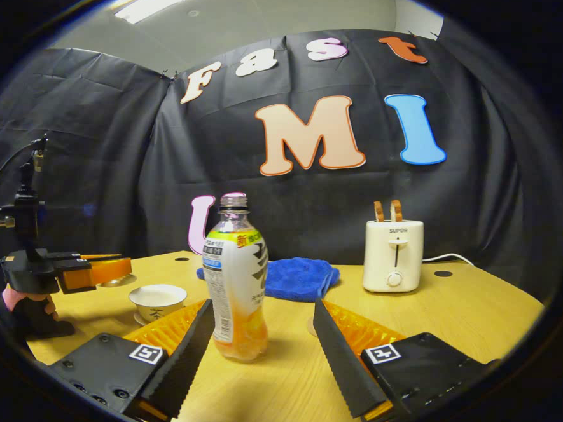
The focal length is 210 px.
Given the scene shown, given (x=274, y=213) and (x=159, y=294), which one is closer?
(x=159, y=294)

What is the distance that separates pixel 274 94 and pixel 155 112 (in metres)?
0.83

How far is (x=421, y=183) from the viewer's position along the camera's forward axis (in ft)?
1.85

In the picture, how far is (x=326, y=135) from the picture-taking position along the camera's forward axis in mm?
658

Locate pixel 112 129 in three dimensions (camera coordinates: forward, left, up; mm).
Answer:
(768, 932, 535)

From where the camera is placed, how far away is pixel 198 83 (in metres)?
0.93

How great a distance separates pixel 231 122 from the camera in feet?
2.70

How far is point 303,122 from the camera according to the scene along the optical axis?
2.227ft

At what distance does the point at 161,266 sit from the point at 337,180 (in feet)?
2.27

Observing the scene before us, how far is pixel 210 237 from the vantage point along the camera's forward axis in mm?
181

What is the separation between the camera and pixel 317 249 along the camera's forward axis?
720mm

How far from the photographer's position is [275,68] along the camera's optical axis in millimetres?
731

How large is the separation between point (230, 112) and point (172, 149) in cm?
42.8

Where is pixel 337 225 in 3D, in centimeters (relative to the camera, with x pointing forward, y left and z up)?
(68.7, -19.4, -5.8)

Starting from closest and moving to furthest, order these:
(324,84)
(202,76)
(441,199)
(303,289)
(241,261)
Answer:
1. (241,261)
2. (303,289)
3. (441,199)
4. (324,84)
5. (202,76)

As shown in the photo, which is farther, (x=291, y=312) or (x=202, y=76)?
(x=202, y=76)

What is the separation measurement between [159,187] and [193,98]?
622 mm

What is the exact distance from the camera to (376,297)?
371 mm

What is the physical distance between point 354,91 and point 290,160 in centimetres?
40.7

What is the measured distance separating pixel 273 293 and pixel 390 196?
503 mm

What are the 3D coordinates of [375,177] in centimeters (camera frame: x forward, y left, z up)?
(62.5, -31.2, 12.6)

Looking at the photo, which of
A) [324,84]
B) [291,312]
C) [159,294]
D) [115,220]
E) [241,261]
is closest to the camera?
[241,261]

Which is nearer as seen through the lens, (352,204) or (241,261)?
(241,261)
